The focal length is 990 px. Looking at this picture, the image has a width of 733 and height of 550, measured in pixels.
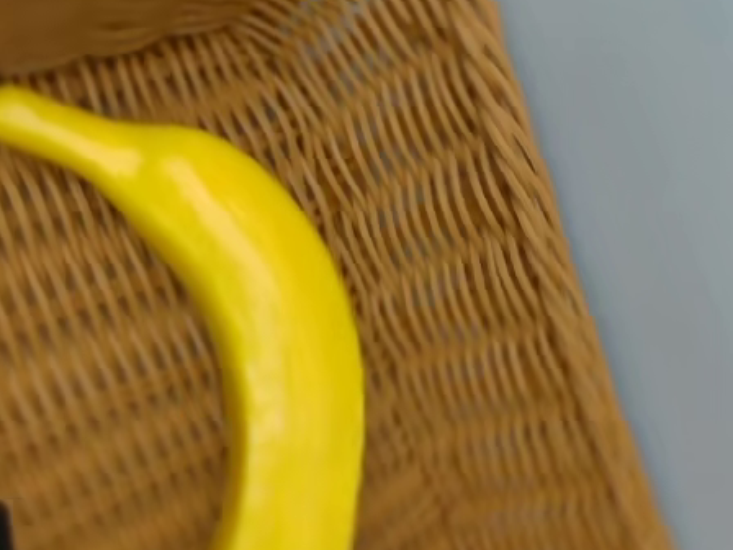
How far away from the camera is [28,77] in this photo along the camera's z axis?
25.0 cm

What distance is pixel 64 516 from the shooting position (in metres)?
0.25

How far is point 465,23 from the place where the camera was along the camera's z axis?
0.25 meters

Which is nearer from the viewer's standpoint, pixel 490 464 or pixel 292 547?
pixel 292 547

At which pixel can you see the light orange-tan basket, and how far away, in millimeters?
(511,306), 265 millimeters

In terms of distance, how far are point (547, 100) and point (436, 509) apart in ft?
0.41

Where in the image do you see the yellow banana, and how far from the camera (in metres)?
[274,374], 0.238 metres

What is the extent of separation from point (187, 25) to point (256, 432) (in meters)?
0.11

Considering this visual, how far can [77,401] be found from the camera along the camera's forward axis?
249 millimetres

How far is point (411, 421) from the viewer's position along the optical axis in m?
0.29

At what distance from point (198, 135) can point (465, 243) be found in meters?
0.08

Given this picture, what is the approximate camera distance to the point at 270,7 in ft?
0.88

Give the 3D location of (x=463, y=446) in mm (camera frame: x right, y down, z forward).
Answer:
(28, 50, 288)

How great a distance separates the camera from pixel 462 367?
0.28 meters

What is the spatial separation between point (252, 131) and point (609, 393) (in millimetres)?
120

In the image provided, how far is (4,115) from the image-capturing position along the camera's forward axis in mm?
238

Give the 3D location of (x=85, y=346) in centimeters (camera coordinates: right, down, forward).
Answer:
(-7.0, 1.8, 25.0)

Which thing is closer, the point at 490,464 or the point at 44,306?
the point at 44,306
